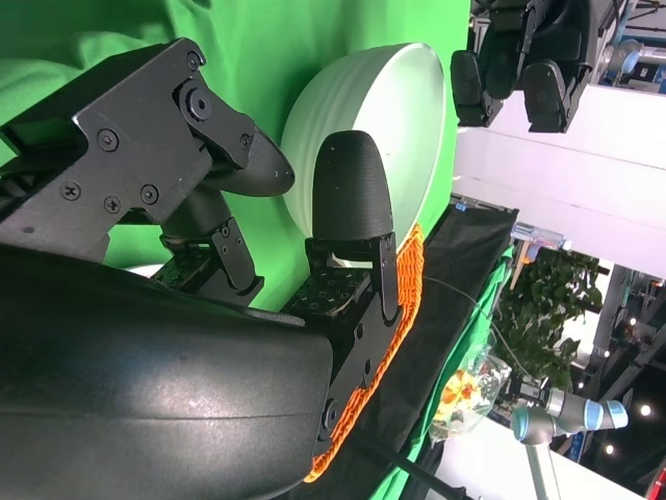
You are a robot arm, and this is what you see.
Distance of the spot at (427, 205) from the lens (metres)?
Looks like 0.724 metres.
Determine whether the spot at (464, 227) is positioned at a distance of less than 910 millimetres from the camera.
no
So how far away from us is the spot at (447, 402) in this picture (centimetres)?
I'd say 100.6 centimetres.
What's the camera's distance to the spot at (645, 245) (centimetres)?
Close to 223.0 centimetres.
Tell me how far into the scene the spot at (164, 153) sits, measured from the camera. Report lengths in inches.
The camera is 2.8 inches from the spot at (164, 153).
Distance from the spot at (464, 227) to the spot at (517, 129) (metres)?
My estimate is 1.348 metres.
